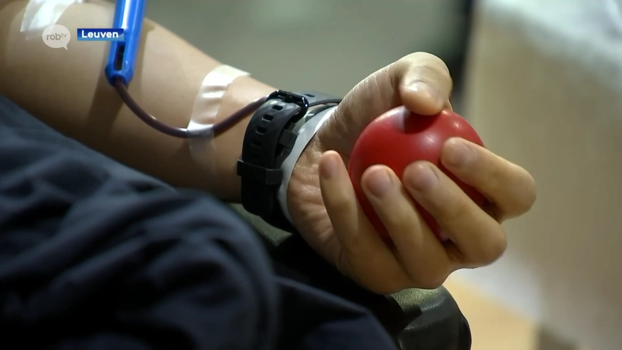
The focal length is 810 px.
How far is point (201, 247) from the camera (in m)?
0.280
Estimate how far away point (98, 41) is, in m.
0.438
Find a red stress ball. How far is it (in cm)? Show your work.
Position in the image: (407, 149)
Endpoints: (350, 176), (471, 126)
Size in the image = √((471 − 350)² + (176 − 126)²) = 131 px
Real size ≈ 5.5 cm
Distance = focal length × real size / size in the image = 810 × 5.5 / 131 = 34.0 cm
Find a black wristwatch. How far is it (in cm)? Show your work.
Position in the image: (273, 150)
Endpoints: (253, 214), (292, 93)
Size in the image = √((292 − 253)² + (214 − 93)²) = 127 px
Real size ≈ 6.2 cm
Distance = focal length × real size / size in the image = 810 × 6.2 / 127 = 39.5 cm
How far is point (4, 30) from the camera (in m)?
0.444
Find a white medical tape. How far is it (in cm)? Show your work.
Position in the image: (209, 110)
Endpoints: (194, 159), (224, 64)
Size in the image = √((224 − 194)² + (159 − 64)²) = 100 px
Real size ≈ 5.3 cm
Distance = focal length × real size / size in the image = 810 × 5.3 / 100 = 42.9 cm
